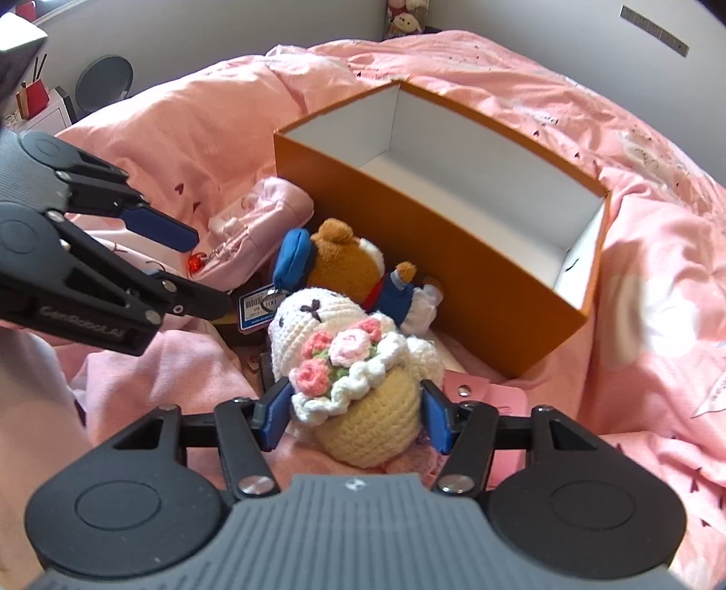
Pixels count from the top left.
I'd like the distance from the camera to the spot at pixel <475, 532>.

4.3 centimetres

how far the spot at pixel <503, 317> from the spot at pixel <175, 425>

23.0 centimetres

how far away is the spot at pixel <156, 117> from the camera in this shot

27.2 centimetres

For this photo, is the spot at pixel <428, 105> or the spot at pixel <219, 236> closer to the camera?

the spot at pixel <219, 236>

